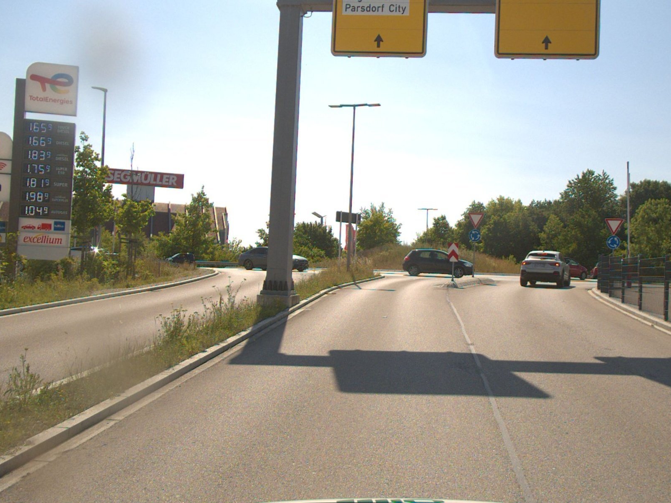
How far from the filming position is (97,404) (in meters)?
6.32

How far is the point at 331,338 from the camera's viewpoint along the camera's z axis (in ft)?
37.6

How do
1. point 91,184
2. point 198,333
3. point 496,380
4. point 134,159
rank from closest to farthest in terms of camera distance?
1. point 496,380
2. point 198,333
3. point 91,184
4. point 134,159

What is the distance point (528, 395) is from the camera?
23.6 feet

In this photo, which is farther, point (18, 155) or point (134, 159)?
point (134, 159)

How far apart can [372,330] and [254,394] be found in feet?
18.6

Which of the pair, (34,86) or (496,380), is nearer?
(496,380)

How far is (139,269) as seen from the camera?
2742 centimetres

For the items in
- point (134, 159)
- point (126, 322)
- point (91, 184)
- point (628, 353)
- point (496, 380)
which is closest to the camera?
point (496, 380)

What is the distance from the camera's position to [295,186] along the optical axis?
16887 millimetres

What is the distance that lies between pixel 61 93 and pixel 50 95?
28 centimetres

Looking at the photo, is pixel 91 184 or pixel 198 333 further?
pixel 91 184

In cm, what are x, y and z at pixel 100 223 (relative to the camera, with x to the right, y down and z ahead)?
(-860, -99, 2506)

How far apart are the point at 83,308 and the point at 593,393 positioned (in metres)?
11.3

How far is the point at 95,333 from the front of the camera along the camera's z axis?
11327 millimetres

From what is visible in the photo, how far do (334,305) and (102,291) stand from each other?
6841mm

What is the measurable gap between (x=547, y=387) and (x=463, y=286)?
19.9 meters

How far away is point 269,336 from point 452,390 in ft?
16.0

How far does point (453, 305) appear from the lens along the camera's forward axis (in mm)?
17992

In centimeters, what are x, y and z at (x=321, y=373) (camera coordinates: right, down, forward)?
(-16, 142, 830)

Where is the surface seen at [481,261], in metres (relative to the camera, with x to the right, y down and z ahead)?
(12.14, 0.83, 55.92)

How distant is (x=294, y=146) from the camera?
54.7ft

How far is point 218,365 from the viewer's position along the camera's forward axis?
349 inches
